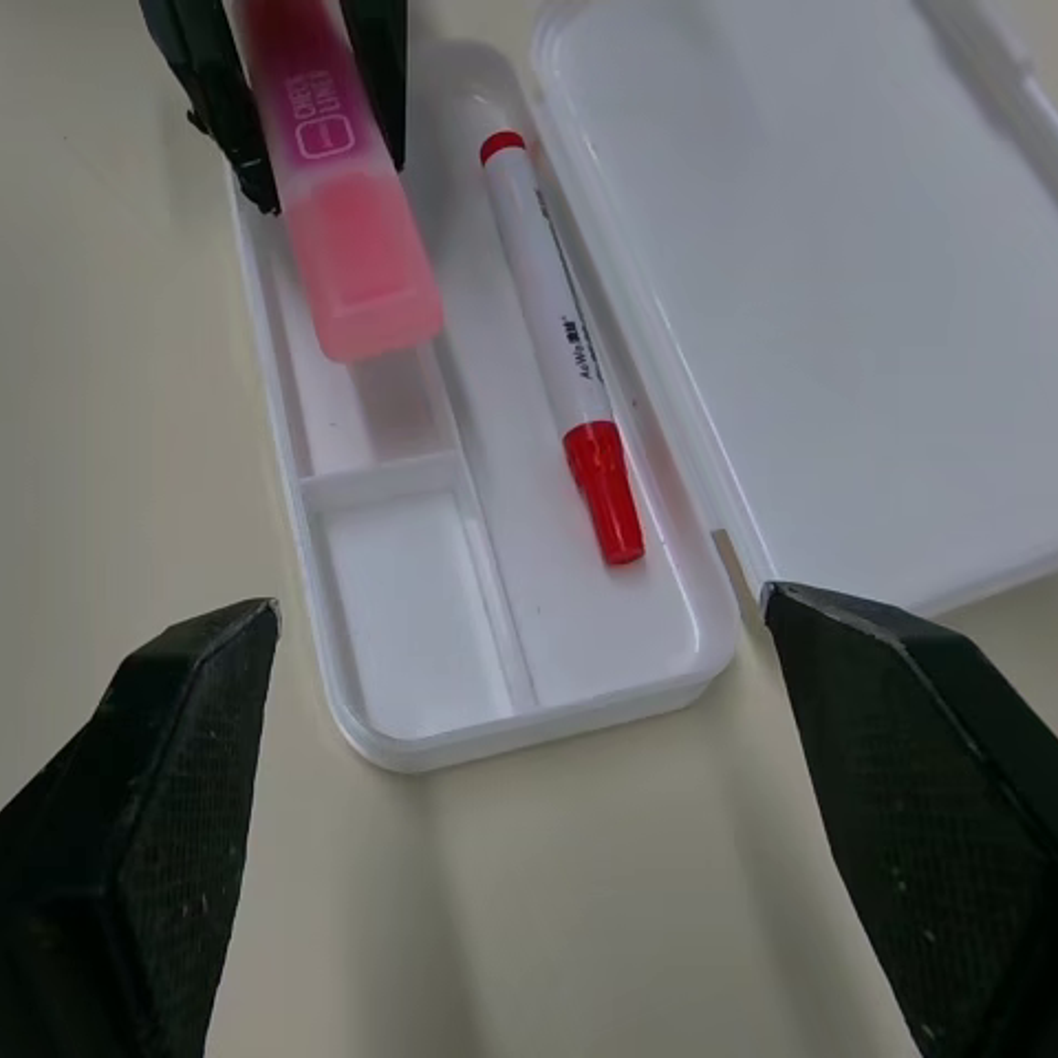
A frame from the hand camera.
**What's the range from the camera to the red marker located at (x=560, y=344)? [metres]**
0.209m.

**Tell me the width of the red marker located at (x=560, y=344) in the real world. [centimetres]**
1.3cm.

